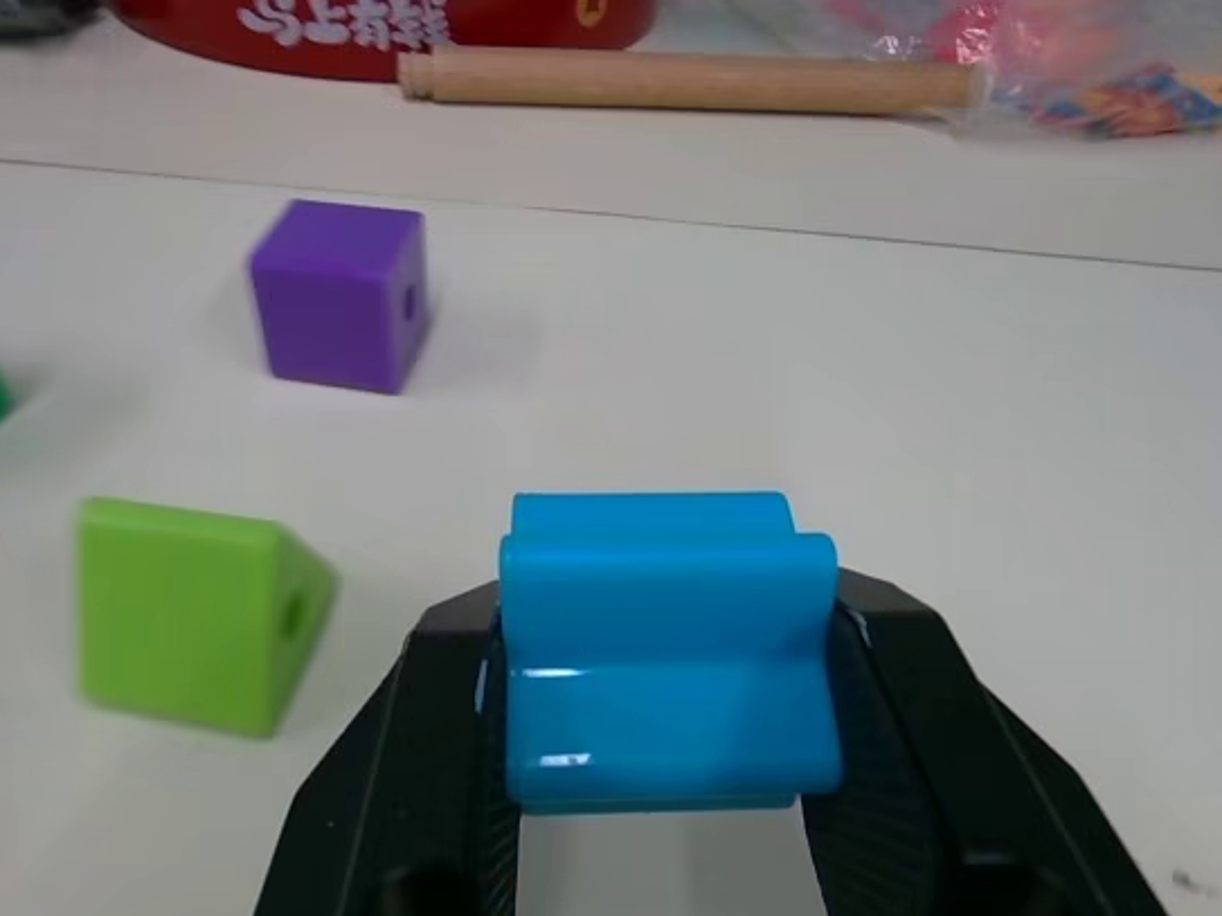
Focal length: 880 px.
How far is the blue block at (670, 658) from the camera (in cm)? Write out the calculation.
Actual size ≈ 2.9 cm
Edge pixels: (667, 493), (674, 808)
Size in the image = √((674 - 667)² + (808 - 493)²) = 315 px
Depth = focal length · actual size / size in the image = 880 · 2.9 / 315 = 8.1 cm
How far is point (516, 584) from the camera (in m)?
0.077
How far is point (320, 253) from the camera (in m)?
0.182
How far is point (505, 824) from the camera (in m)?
0.074
